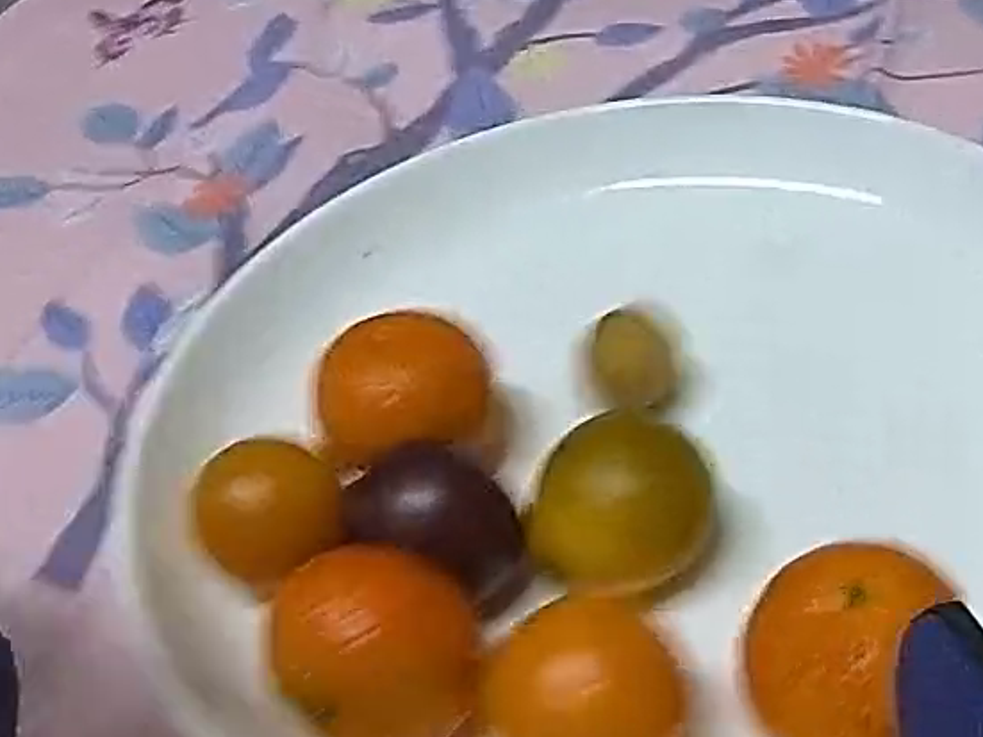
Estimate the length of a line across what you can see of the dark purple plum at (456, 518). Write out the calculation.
Actual size ≈ 3.7 cm
Edges: (362, 474), (525, 550)
Size in pixels = √((525 − 362)² + (550 − 474)²) = 180 px
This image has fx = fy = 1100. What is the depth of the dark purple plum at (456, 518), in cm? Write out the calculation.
Distance = focal length × actual size ÷ size in pixels = 1100 × 3.7 ÷ 180 = 22.6 cm
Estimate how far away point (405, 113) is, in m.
0.42
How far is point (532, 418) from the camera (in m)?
0.28
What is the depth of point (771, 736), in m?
0.18
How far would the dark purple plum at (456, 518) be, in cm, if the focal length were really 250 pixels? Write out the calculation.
Distance = focal length × actual size ÷ size in pixels = 250 × 3.7 ÷ 180 = 5.1 cm
